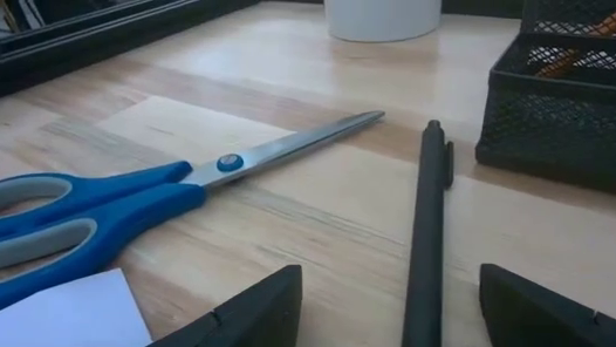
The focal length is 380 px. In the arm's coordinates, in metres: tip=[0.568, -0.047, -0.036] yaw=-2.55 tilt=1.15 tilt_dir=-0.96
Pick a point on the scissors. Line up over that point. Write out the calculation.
Scissors: pixel (102, 210)
Where the gripper would land: (390, 295)
Error right in the image ≈ -0.108 m
Error up in the image ≈ 0.038 m
Image right, in the arm's axes = (cos(yaw), sin(yaw)) = (cos(-2.55), sin(-2.55)) = (-0.830, -0.558)
Image up, in the arm's axes = (-sin(yaw), cos(yaw)) = (0.558, -0.830)
Move = error right · image right + error up · image up = -0.108 · (-0.830, -0.558) + 0.038 · (0.558, -0.830) = (0.111, 0.029) m
Target = tip + move = (0.568, -0.047) + (0.111, 0.029) = (0.679, -0.018) m
Length of the move = √(0.111² + 0.029²) = 0.115 m
Lined up to begin with (within 0.02 m)? 0.115 ≥ 0.02, so no
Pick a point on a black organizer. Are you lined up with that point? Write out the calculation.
Black organizer: pixel (607, 115)
Where the gripper would land: (390, 295)
Error right in the image ≈ 0.080 m
Error up in the image ≈ 0.055 m
Image right, in the arm's axes = (cos(yaw), sin(yaw)) = (cos(-2.55), sin(-2.55)) = (-0.830, -0.558)
Image up, in the arm's axes = (-sin(yaw), cos(yaw)) = (0.558, -0.830)
Move = error right · image right + error up · image up = 0.080 · (-0.830, -0.558) + 0.055 · (0.558, -0.830) = (-0.036, -0.090) m
Target = tip + move = (0.568, -0.047) + (-0.036, -0.090) = (0.532, -0.137) m
Length of the move = √((-0.036)² + (-0.090)²) = 0.097 m
Lined up (within 0.02 m)? 0.097 ≥ 0.02, so no
